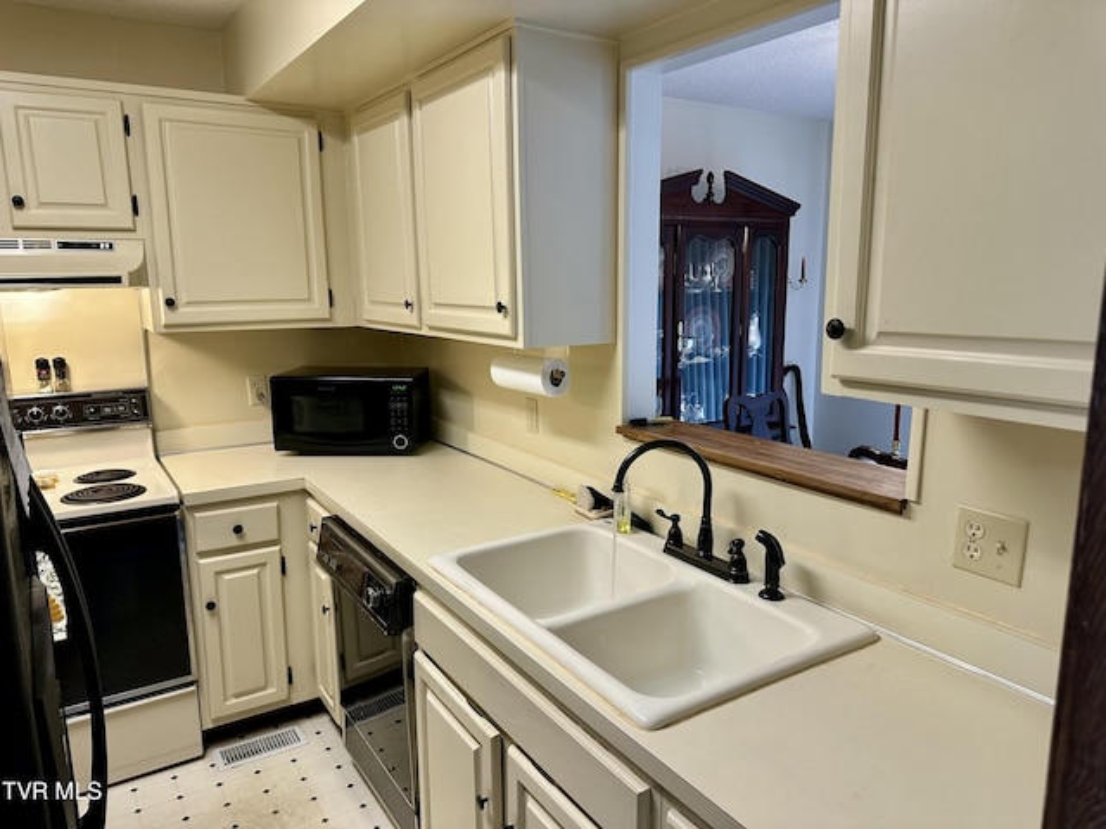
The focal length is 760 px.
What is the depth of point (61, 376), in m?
2.535
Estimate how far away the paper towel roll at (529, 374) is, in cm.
200.8
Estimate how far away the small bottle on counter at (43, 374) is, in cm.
250.2
